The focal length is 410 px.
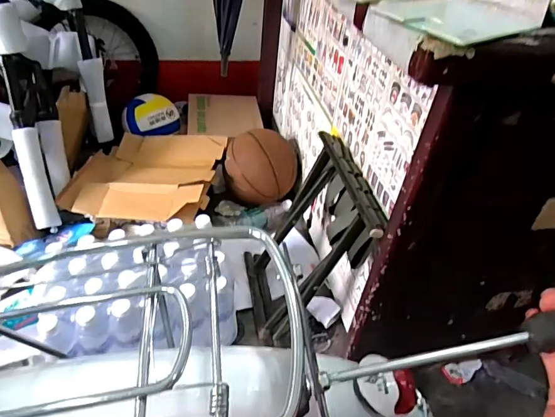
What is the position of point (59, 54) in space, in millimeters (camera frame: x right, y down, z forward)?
(-663, -468, 1258)

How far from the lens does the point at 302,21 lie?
115.1 cm

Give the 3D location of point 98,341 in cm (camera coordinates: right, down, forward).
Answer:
(-33.7, 25.2, 78.1)

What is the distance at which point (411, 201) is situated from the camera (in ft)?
1.859

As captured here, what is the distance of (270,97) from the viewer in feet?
5.184

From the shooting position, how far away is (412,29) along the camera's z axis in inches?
15.62

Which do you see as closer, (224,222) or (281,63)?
(224,222)

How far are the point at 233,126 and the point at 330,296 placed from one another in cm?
70.8

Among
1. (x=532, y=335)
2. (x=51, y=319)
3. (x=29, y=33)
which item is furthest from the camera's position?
(x=29, y=33)

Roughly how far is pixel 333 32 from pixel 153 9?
844 mm

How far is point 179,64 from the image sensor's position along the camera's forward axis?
1.573 m

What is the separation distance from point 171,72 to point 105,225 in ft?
2.409

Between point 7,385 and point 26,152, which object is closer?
point 7,385

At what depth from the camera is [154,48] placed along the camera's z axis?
1531mm

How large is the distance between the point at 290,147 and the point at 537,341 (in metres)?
1.084

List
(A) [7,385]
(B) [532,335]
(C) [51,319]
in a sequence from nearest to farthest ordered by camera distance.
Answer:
(B) [532,335] → (A) [7,385] → (C) [51,319]

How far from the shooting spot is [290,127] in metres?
1.351

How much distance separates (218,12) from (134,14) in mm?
513

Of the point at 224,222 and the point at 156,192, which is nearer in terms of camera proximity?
the point at 156,192

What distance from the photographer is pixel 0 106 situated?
42.24 inches

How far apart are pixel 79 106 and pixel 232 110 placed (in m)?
0.505

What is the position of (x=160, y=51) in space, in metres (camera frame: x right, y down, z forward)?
(-0.444, -0.594, 1.570)

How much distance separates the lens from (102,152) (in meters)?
1.273
